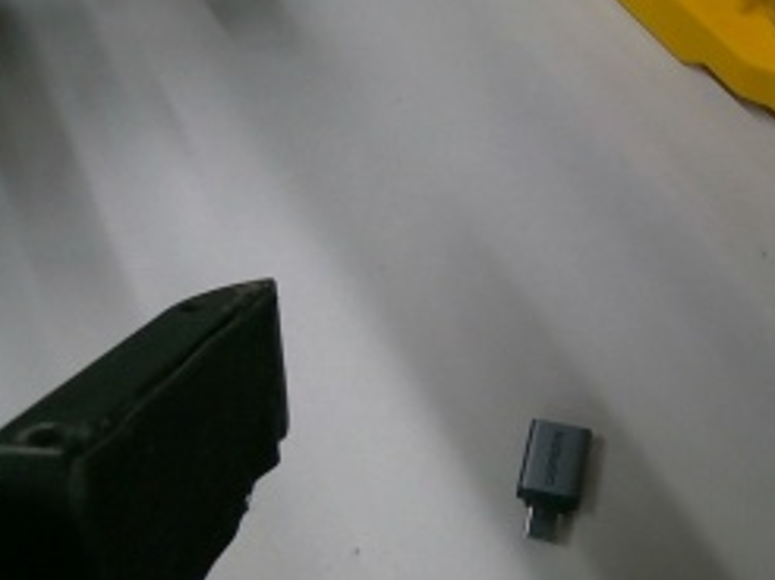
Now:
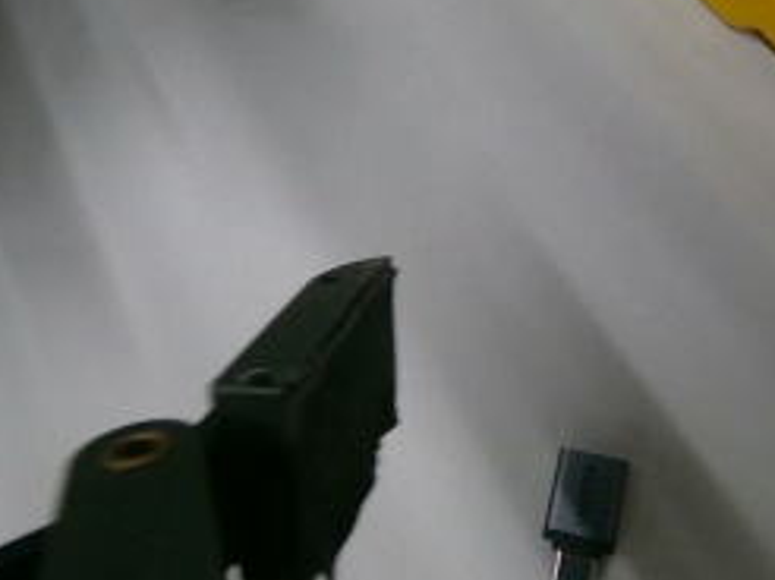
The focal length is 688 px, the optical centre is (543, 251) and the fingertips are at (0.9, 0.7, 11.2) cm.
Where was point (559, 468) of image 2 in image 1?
[530, 435]
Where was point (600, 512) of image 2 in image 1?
[566, 473]
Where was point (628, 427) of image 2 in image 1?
[587, 403]
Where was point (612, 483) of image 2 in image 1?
[576, 449]
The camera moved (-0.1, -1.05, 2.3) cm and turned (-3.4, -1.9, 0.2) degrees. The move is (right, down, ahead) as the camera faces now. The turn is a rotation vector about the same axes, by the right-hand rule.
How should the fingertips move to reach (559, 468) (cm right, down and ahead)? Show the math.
Match in image 1: (530, 435)
Lens distortion: small
Corrected for the turn = (530, 435) rotated by (3.4, 1.9, -0.2) degrees = (553, 392)
Parallax in y = 392 - 468 = -76 px
Pixels from centre = 392 - 251 = 141 px
Depth = (focal length * move down - pixels from centre * move ahead) / parallax = (688 * (-1.05) - 141 * 2.3) / (-76) = (-722.4 - 324.3) / (-76) = -1046.7 / (-76) = 13.8 cm
Right of the camera = (x - centre x) * depth / focal length = (559 - 543) * 13.8 / 688 = 0.3 cm
Down from the camera = (y - centre y) * depth / focal length = (468 - 251) * 13.8 / 688 = 4.4 cm
Offset = (right, down, depth) - fingertips = (0.3, 4.4, 13.8) - (0.9, 0.7, 11.2) = (-0.6, 3.7, 2.6) cm
Between the fingers? no
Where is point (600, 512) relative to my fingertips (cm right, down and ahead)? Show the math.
Match in image 1: (566, 473)
Lens distortion: small
Corrected for the turn = (566, 473) rotated by (3.4, 1.9, -0.2) degrees = (589, 429)
Parallax in y = 429 - 512 = -83 px
Pixels from centre = 429 - 251 = 178 px
Depth = (focal length * move down - pixels from centre * move ahead) / parallax = (688 * (-1.05) - 178 * 2.3) / (-83) = (-722.4 - 409.4) / (-83) = -1131.8 / (-83) = 13.6 cm
Right of the camera = (x - centre x) * depth / focal length = (600 - 543) * 13.6 / 688 = 1.1 cm
Down from the camera = (y - centre y) * depth / focal length = (512 - 251) * 13.6 / 688 = 5.2 cm
Offset = (right, down, depth) - fingertips = (1.1, 5.2, 13.6) - (0.9, 0.7, 11.2) = (0.2, 4.5, 2.4) cm
Between the fingers? no
